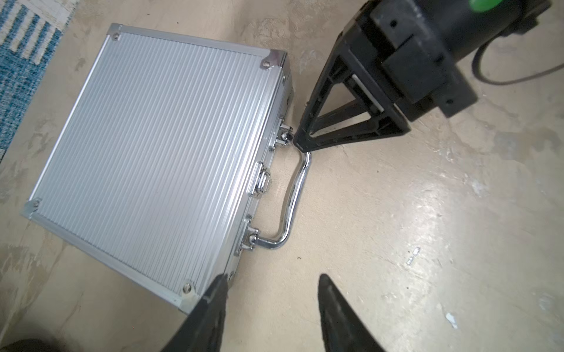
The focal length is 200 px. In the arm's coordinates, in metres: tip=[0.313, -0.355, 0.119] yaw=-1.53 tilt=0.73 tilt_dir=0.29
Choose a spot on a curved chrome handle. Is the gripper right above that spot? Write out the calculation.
Curved chrome handle: at (255, 240)
Where the gripper would land: (296, 251)
Error right in the picture ≈ -0.036 m
Error up in the picture ≈ 0.011 m
Picture right, in the arm's axes = (cos(yaw), sin(yaw)) = (cos(-1.53), sin(-1.53)) = (0.041, -0.999)
Picture up, in the arm's axes = (-sin(yaw), cos(yaw)) = (0.999, 0.041)
Move = error right · picture right + error up · picture up = -0.036 · (0.041, -0.999) + 0.011 · (0.999, 0.041) = (0.010, 0.036) m
Goal = tip + move = (0.313, -0.355) + (0.010, 0.036) = (0.323, -0.319) m
Length of the move = √(0.010² + 0.036²) = 0.037 m
Lined up (within 0.02 m)? 0.037 ≥ 0.02, so no
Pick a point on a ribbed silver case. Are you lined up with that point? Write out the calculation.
Ribbed silver case: at (145, 185)
Where the gripper would land: (296, 251)
Error right in the picture ≈ -0.119 m
Error up in the picture ≈ 0.056 m
Picture right, in the arm's axes = (cos(yaw), sin(yaw)) = (cos(-1.53), sin(-1.53)) = (0.041, -0.999)
Picture up, in the arm's axes = (-sin(yaw), cos(yaw)) = (0.999, 0.041)
Move = error right · picture right + error up · picture up = -0.119 · (0.041, -0.999) + 0.056 · (0.999, 0.041) = (0.051, 0.121) m
Goal = tip + move = (0.313, -0.355) + (0.051, 0.121) = (0.364, -0.234) m
Length of the move = √(0.051² + 0.121²) = 0.131 m
Lined up (within 0.02 m)? 0.131 ≥ 0.02, so no
